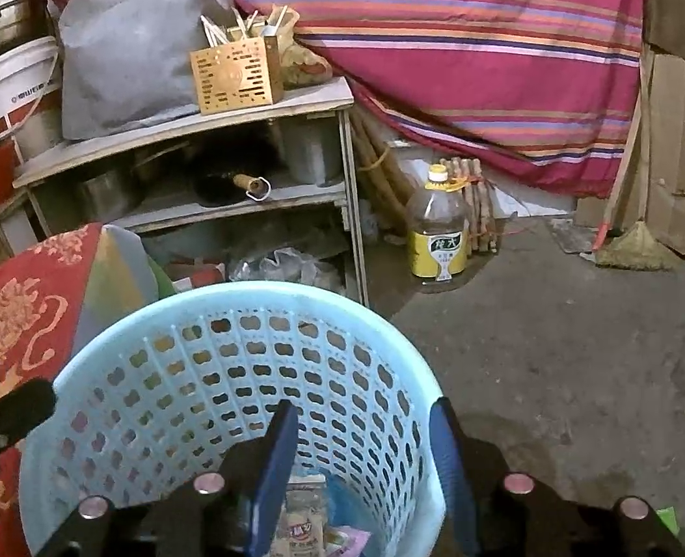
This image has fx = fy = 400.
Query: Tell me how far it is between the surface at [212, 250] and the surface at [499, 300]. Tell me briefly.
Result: Between the surface at [212, 250] and the surface at [499, 300], the distance is 79.2 centimeters.
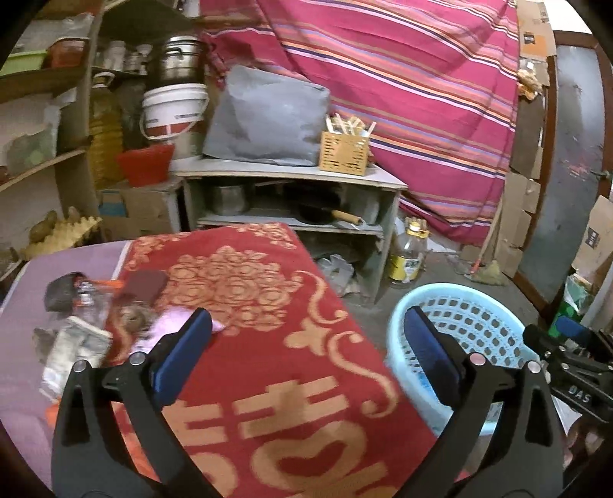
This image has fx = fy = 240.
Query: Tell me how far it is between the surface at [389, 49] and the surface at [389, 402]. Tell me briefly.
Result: Between the surface at [389, 49] and the surface at [389, 402], the distance is 127.9 centimeters.
